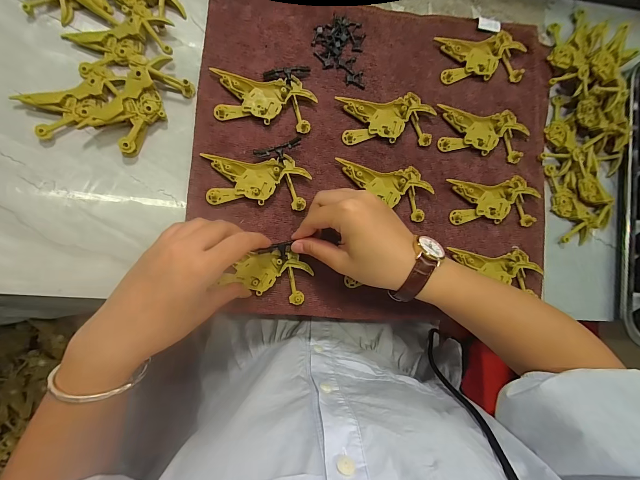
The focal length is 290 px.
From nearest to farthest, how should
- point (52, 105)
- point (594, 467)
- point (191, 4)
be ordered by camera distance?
point (594, 467)
point (52, 105)
point (191, 4)

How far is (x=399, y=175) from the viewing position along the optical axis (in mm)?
311

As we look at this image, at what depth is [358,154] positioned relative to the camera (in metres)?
0.313

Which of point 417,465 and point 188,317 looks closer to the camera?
point 417,465

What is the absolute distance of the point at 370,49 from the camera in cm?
31.9

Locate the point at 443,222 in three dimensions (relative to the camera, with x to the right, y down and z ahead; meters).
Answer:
(0.136, -0.020, 0.322)

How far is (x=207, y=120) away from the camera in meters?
0.293

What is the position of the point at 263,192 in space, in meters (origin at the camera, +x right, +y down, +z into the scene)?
(-0.056, -0.048, 0.291)

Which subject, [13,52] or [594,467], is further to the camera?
[13,52]

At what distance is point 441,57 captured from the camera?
32.9cm

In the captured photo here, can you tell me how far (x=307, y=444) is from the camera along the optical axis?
0.641 feet

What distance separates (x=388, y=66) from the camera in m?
0.322

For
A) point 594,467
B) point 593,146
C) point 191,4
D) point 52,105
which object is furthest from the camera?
point 593,146

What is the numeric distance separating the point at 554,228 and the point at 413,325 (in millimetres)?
222

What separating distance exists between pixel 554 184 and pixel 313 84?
30.0 cm

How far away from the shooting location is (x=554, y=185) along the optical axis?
34.1cm

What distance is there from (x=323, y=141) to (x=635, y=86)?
0.376 meters

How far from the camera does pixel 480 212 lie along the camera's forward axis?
32.2cm

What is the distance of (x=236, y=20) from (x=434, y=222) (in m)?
0.299

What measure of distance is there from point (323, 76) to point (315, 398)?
315mm

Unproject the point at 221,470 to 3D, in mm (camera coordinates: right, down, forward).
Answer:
(-61, 141, 179)

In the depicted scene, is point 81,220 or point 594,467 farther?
point 81,220

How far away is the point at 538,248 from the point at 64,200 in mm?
503
